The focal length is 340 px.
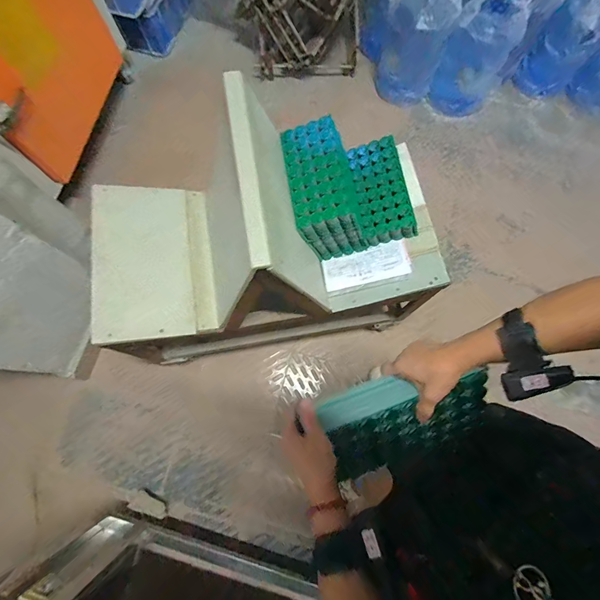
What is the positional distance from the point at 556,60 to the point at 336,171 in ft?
4.834

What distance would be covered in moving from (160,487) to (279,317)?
2.494 feet

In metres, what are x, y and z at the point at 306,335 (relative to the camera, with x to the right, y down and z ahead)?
(0.024, 0.134, 1.278)

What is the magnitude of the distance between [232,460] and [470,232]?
1323mm

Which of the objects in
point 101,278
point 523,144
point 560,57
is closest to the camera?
point 101,278

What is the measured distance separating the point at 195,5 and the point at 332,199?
1.664 meters

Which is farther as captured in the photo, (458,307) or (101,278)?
(458,307)

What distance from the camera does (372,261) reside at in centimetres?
87.3

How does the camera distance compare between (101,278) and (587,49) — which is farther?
(587,49)

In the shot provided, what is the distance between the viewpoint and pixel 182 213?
929 mm

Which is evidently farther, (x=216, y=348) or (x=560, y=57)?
(x=560, y=57)

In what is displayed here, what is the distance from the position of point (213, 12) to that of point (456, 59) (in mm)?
1273

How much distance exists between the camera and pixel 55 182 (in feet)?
4.028

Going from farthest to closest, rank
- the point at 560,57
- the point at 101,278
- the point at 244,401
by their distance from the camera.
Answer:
the point at 560,57, the point at 244,401, the point at 101,278

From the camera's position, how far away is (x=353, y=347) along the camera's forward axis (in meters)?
1.273

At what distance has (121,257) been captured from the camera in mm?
831

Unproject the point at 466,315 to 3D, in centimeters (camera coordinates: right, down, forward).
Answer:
(65.2, 6.0, 131.1)

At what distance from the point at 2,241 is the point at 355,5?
1651 millimetres

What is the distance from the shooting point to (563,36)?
55.06 inches

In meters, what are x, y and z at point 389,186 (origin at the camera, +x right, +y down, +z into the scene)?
(0.228, -0.290, 0.856)

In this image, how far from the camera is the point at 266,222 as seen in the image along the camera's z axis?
0.557 m

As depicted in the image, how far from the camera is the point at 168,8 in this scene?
1.530 meters

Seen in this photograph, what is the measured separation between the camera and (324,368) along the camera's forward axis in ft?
4.131
